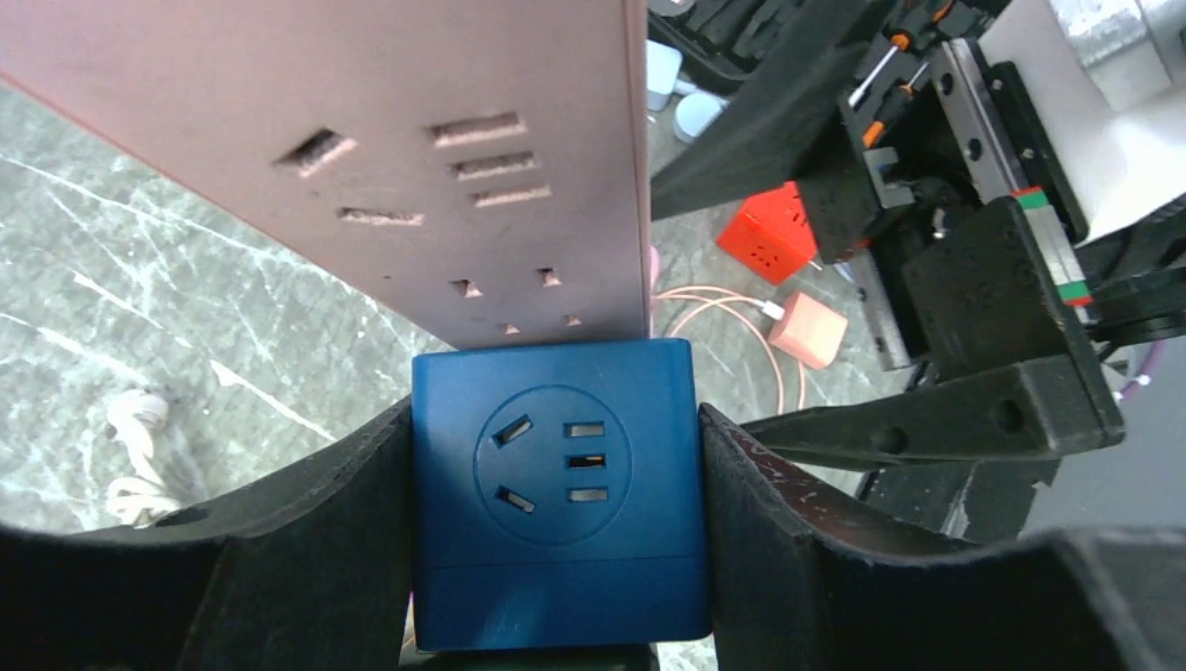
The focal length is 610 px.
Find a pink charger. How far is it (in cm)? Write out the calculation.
Position in the image: (809, 329)
Edges: (784, 317), (840, 349)
Size in pixels = √((840 - 784)² + (349 - 317)²) = 64 px
Actual size ≈ 4.7 cm
Distance = focal length × actual size / size in pixels = 610 × 4.7 / 64 = 44.8 cm
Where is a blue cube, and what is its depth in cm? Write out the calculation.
Position in the image: (560, 559)
Edges: (417, 504), (702, 487)
Size in pixels = √((702 - 417)² + (504 - 487)²) = 286 px
Actual size ≈ 5.6 cm
Distance = focal length × actual size / size in pixels = 610 × 5.6 / 286 = 11.9 cm
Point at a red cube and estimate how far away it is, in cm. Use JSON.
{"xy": [767, 241], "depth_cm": 42.5}
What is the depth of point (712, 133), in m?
0.20
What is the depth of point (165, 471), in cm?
38.8
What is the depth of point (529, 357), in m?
0.12
